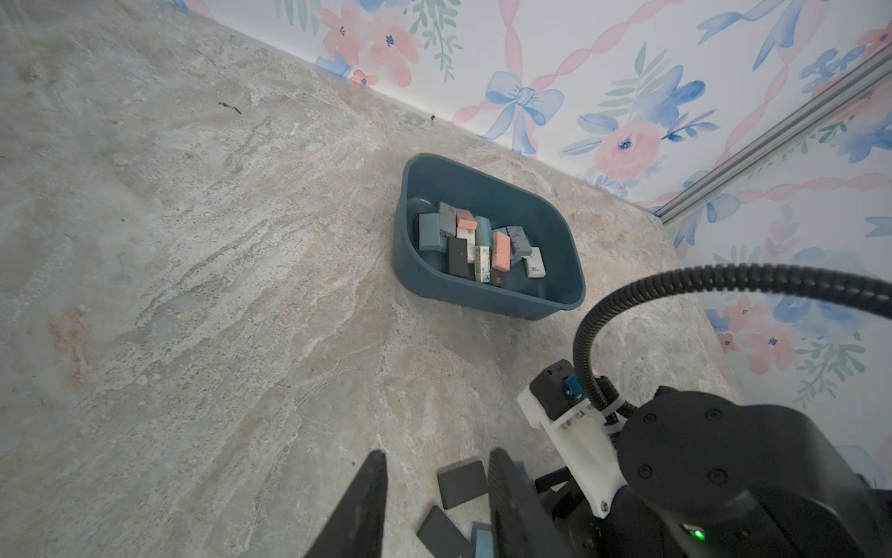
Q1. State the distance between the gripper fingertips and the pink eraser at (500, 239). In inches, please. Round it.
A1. Distance is 13 in.

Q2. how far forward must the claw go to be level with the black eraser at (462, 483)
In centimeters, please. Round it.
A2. About 11 cm.

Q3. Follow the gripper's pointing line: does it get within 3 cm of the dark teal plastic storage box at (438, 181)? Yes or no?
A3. yes

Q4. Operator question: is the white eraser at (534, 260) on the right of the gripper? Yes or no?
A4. yes

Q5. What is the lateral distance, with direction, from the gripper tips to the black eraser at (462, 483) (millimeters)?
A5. 20 mm right, approximately.

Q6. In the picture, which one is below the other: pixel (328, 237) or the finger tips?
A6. In the picture, the finger tips are below pixel (328, 237).

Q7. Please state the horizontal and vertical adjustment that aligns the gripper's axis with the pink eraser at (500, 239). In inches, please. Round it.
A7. It's 3 in right and 2 in down.

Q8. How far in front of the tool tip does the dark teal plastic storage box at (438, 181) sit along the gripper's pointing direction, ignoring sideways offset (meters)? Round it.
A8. I'd say 0.35 m.

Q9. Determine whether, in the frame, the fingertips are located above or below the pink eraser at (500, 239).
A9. In the frame, the fingertips are below the pink eraser at (500, 239).

